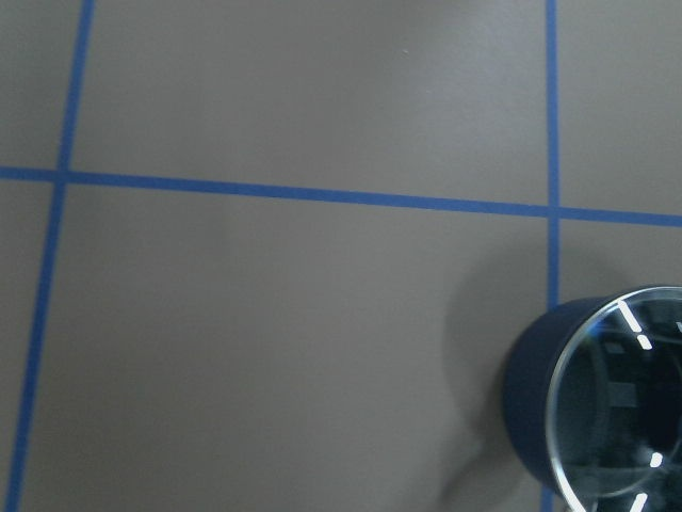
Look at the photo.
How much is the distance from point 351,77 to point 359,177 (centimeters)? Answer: 8.7
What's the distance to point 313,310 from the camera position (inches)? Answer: 15.4
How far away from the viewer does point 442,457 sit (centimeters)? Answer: 38.6
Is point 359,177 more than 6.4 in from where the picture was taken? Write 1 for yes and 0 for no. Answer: 1
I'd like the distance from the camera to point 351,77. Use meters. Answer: 0.416
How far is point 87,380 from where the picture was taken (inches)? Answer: 14.6
